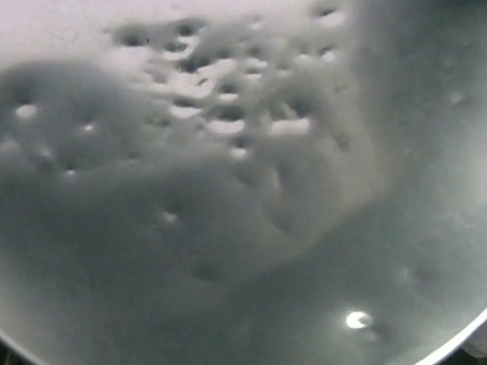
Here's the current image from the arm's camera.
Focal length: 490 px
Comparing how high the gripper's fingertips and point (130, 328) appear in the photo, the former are higher.
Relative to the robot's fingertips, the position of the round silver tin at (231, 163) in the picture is higher.
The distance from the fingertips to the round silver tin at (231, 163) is 8.9cm.
